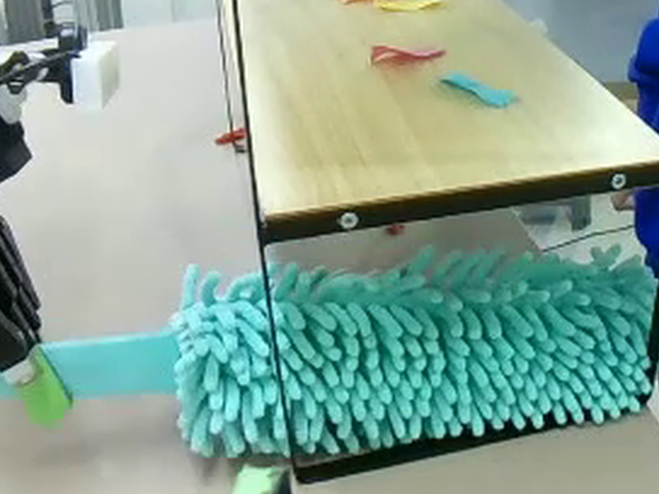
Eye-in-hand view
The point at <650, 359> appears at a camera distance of 18.3 inches.
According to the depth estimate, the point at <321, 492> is 17.6 inches from the camera.
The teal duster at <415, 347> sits 17.8 inches from the camera.
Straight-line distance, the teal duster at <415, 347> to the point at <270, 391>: 3.1 inches.
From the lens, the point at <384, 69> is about 19.8 inches away.
